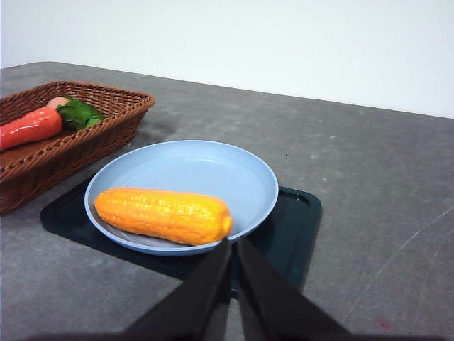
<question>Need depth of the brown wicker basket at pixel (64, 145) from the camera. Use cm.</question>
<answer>It's roughly 34.4 centimetres from the lens.</answer>
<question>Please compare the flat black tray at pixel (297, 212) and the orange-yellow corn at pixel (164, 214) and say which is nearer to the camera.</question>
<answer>The orange-yellow corn is closer.</answer>
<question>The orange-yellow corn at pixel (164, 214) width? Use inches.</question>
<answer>Around 1.7 inches across.</answer>
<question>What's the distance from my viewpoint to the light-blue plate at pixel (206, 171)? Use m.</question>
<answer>0.406 metres, roughly.</answer>
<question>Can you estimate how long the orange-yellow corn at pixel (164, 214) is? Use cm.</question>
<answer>I'd say 12.9 centimetres.</answer>
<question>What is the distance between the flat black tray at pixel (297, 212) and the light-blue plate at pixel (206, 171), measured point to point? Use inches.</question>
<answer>It comes to 5.0 inches.</answer>
